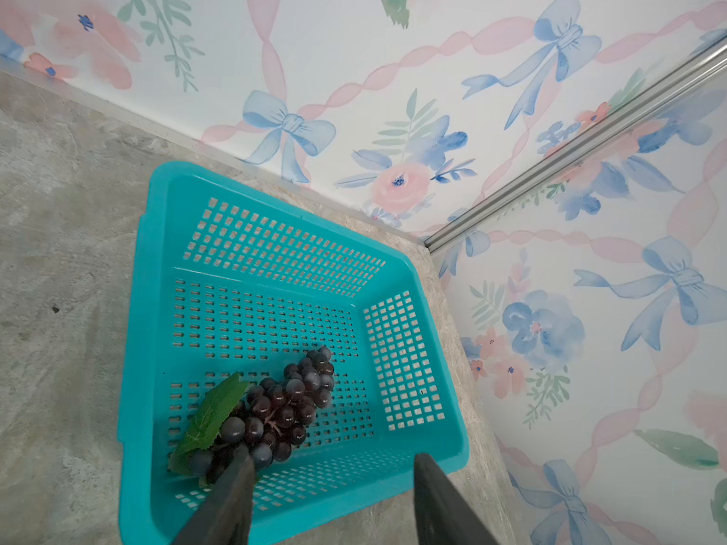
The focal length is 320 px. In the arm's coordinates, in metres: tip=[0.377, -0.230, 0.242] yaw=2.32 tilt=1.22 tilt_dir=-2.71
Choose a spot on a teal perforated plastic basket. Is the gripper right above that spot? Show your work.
Teal perforated plastic basket: pixel (259, 282)
Where the gripper would land: (138, 509)
Error right in the image ≈ 0.058 m
Error up in the image ≈ 0.218 m
Image right, in the arm's axes = (cos(yaw), sin(yaw)) = (cos(2.32), sin(2.32)) = (-0.681, 0.732)
Image up, in the arm's axes = (-sin(yaw), cos(yaw)) = (-0.732, -0.681)
Move = error right × image right + error up × image up = 0.058 × (-0.681, 0.732) + 0.218 × (-0.732, -0.681) = (-0.199, -0.106) m
Goal = tip + move = (0.377, -0.230) + (-0.199, -0.106) = (0.178, -0.336) m
Distance to move = √((-0.199)² + (-0.106)²) = 0.225 m
Lined up (within 0.02 m)? 0.225 ≥ 0.02, so no
